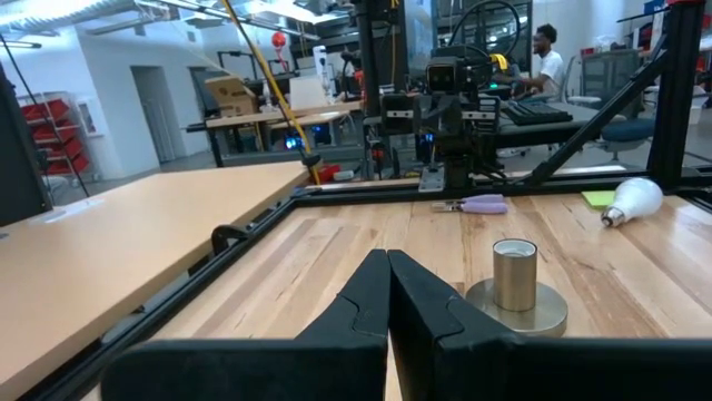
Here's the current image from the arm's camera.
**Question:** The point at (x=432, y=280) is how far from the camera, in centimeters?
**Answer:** 8.1 centimeters

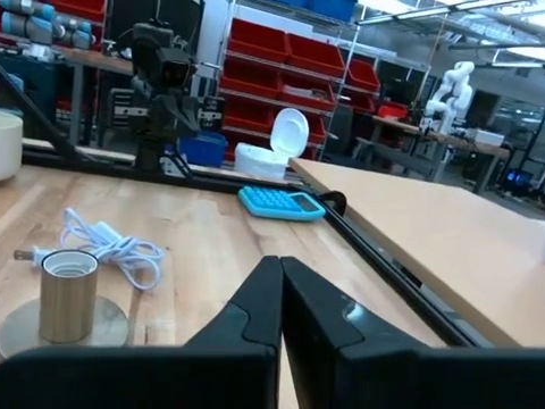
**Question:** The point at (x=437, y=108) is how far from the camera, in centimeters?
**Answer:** 335.8 centimeters

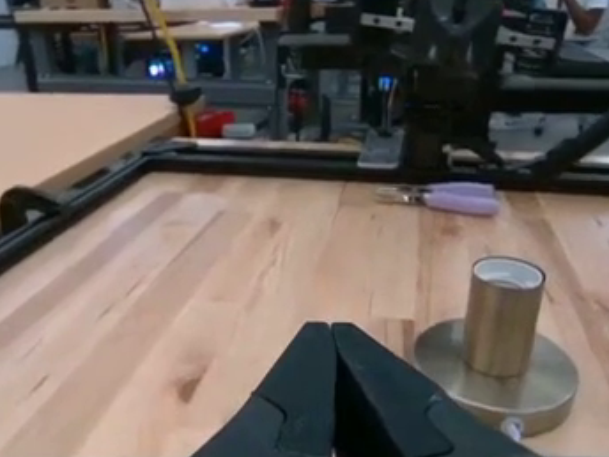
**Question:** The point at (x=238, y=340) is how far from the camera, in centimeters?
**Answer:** 41.2 centimeters

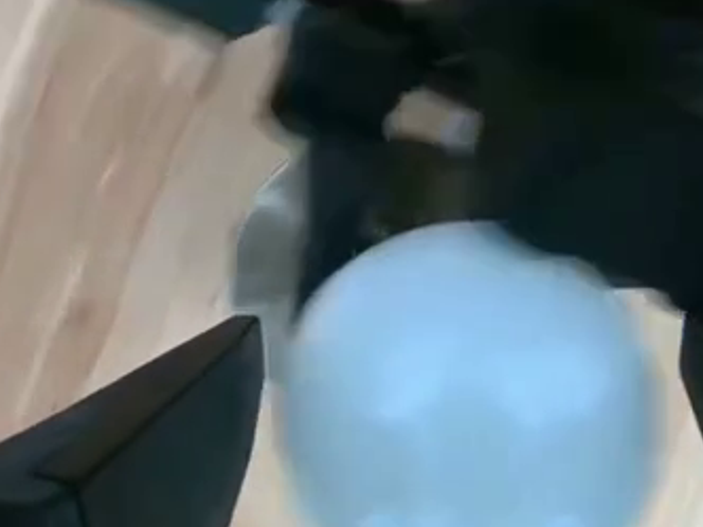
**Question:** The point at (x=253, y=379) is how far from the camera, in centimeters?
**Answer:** 10.3 centimeters

